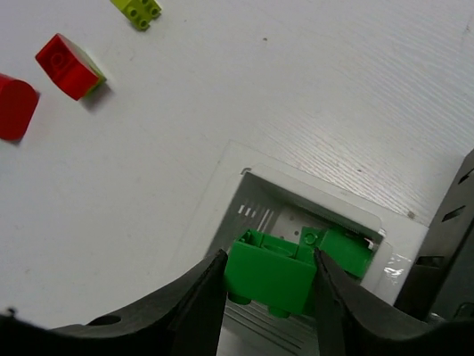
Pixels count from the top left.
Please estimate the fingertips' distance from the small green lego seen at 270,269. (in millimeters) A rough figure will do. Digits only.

14

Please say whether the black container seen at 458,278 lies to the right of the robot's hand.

yes

